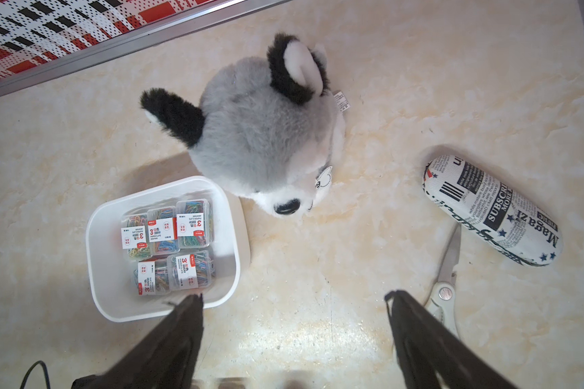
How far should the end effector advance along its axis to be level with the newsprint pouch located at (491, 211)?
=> About 162 millimetres.
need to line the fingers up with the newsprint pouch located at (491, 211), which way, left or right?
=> Right.
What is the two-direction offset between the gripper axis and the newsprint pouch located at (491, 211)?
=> Right 227 millimetres, then down 59 millimetres.
